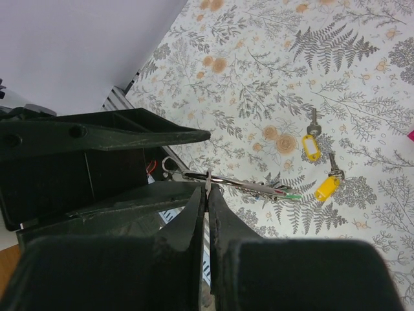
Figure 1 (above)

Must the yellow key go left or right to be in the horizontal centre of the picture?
Left
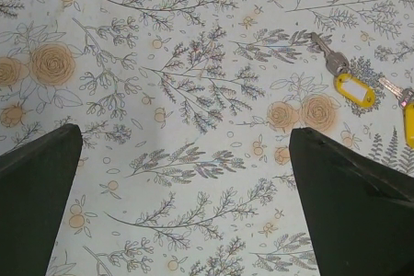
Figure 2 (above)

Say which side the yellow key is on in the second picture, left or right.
Right
